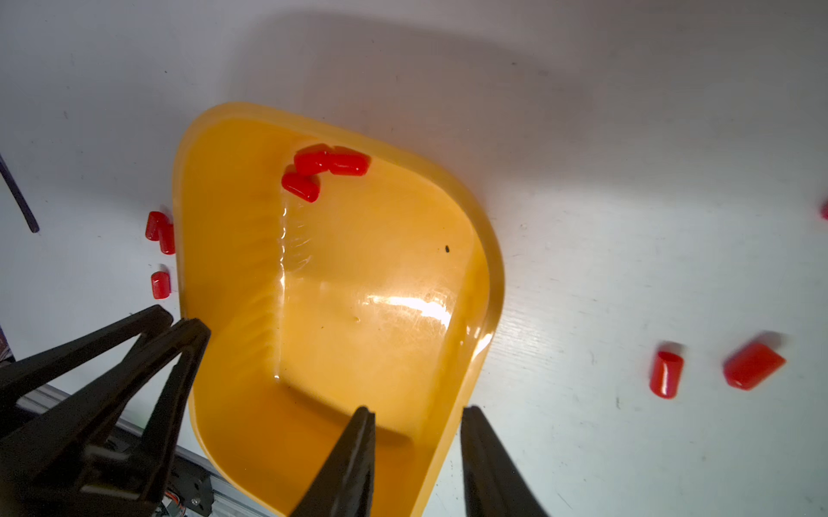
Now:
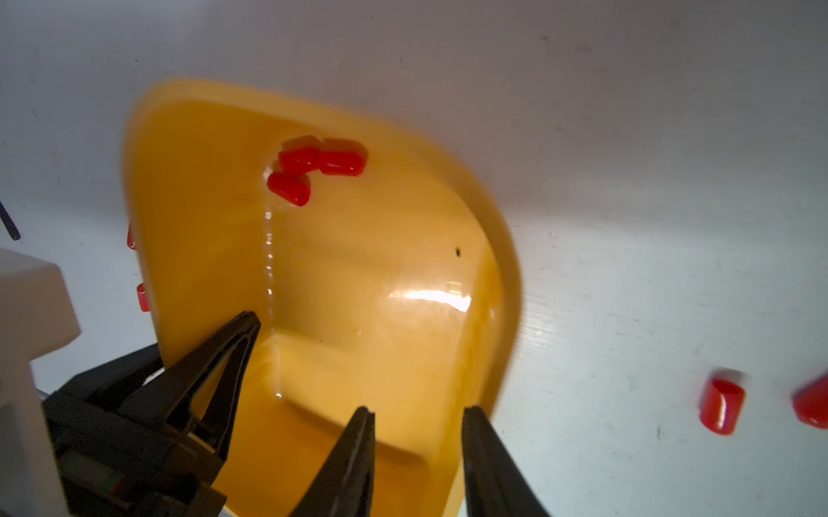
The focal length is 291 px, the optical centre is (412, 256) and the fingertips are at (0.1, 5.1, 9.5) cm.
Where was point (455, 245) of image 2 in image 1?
[445, 242]
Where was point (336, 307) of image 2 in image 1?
[337, 296]
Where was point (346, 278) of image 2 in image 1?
[348, 270]
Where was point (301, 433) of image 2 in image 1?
[295, 413]
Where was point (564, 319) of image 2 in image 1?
[535, 301]
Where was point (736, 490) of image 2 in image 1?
[683, 451]
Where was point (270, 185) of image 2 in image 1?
[284, 183]
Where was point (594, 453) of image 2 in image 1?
[564, 424]
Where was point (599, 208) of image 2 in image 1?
[560, 203]
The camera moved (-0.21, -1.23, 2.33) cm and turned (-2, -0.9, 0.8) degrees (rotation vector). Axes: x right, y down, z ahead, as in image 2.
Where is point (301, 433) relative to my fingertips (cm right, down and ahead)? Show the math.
Match in image 1: (295, 413)
Lens distortion: small
With the camera's turn undone = (295, 413) rotated by (2, 0.9, -0.8) degrees = (304, 401)
Parallax in y = 401 - 433 = -32 px
Pixels from centre = 401 - 256 = 145 px
Depth = (focal length * move down - pixels from centre * move ahead) / parallax = (291 * (-1.23) - 145 * 2.33) / (-32) = (-357.93 - 337.85) / (-32) = -695.78 / (-32) = 21.7 cm
Right of the camera ≈ -8.4 cm
Down from the camera ≈ 12.3 cm
Offset = (right, down, depth) - fingertips = (-8.4, 12.3, 21.7) - (0.1, 5.1, 9.5) = (-8.5, 7.2, 12.2) cm
Would closing now pinch that exact spot? no
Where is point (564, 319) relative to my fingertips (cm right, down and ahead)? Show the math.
Match in image 1: (535, 301)
Lens distortion: small
With the camera's turn undone = (535, 301) rotated by (2, 0.9, -0.8) degrees = (540, 289)
Parallax in y = 289 - 319 = -30 px
Pixels from centre = 289 - 256 = 33 px
Depth = (focal length * move down - pixels from centre * move ahead) / parallax = (291 * (-1.23) - 33 * 2.33) / (-30) = (-357.93 - 76.89) / (-30) = -434.82 / (-30) = 14.5 cm
Right of the camera ≈ 7.6 cm
Down from the camera ≈ 2.9 cm
Offset = (right, down, depth) - fingertips = (7.6, 2.9, 14.5) - (0.1, 5.1, 9.5) = (7.5, -2.2, 5.0) cm
Would closing now pinch that exact spot? no
